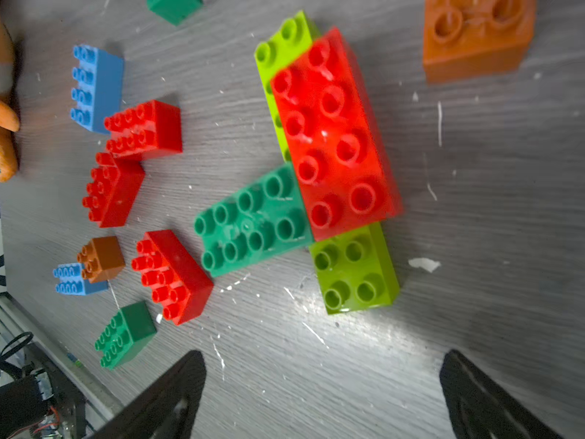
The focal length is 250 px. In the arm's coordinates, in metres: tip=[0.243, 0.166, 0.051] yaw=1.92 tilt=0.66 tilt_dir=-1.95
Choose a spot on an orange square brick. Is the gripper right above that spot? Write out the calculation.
Orange square brick: at (477, 34)
Going straight down, the gripper lands at: (366, 322)
Offset right in the picture ≈ 0.047 m
Offset up in the picture ≈ 0.109 m
Picture right, in the arm's axes = (cos(yaw), sin(yaw)) = (cos(1.92), sin(1.92)) = (-0.342, 0.940)
Picture up, in the arm's axes = (-sin(yaw), cos(yaw)) = (-0.940, -0.342)
Move = offset right · picture right + offset up · picture up = 0.047 · (-0.342, 0.940) + 0.109 · (-0.940, -0.342) = (-0.119, 0.007) m
Target = tip + move = (0.243, 0.166) + (-0.119, 0.007) = (0.124, 0.173) m
Length of the move = √((-0.119)² + 0.007²) = 0.119 m
Lined up (within 0.02 m)? 0.119 ≥ 0.02, so no
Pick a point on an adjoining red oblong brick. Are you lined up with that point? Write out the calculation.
Adjoining red oblong brick: at (351, 195)
Going straight down, the gripper lands at: (366, 322)
Offset right in the picture ≈ 0.009 m, after correcting for the viewing angle (in raw pixels, the point is left of the landing spot)
Offset up in the picture ≈ 0.060 m
Picture right, in the arm's axes = (cos(yaw), sin(yaw)) = (cos(1.92), sin(1.92)) = (-0.342, 0.940)
Picture up, in the arm's axes = (-sin(yaw), cos(yaw)) = (-0.940, -0.342)
Move = offset right · picture right + offset up · picture up = 0.009 · (-0.342, 0.940) + 0.060 · (-0.940, -0.342) = (-0.059, -0.012) m
Target = tip + move = (0.243, 0.166) + (-0.059, -0.012) = (0.184, 0.154) m
Length of the move = √((-0.059)² + (-0.012)²) = 0.060 m
Lined up (within 0.02 m)? 0.060 ≥ 0.02, so no
